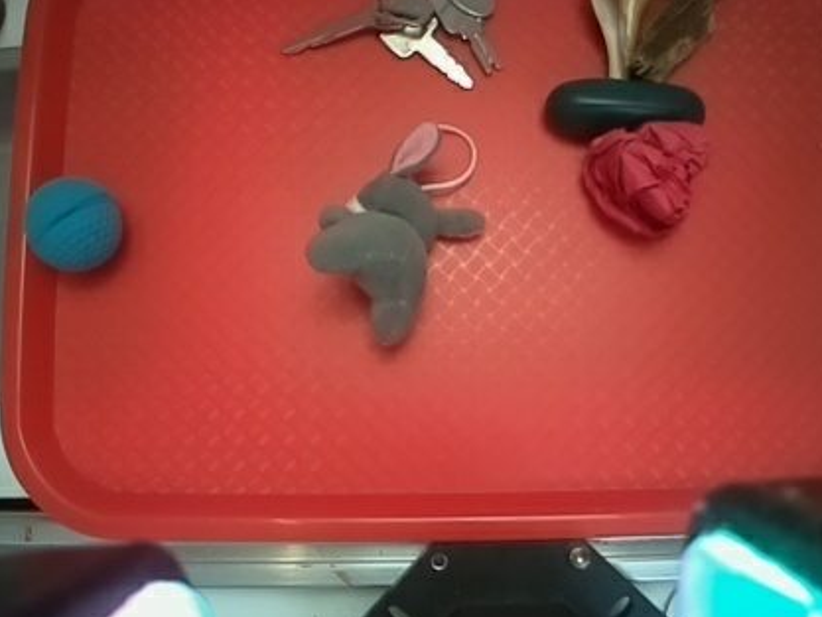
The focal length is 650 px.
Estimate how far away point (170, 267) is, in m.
0.308
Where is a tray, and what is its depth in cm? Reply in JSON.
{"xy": [444, 446], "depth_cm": 30.3}
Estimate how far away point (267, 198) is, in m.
0.312
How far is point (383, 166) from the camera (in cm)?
31.4
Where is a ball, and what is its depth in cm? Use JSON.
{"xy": [73, 223], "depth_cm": 28.4}
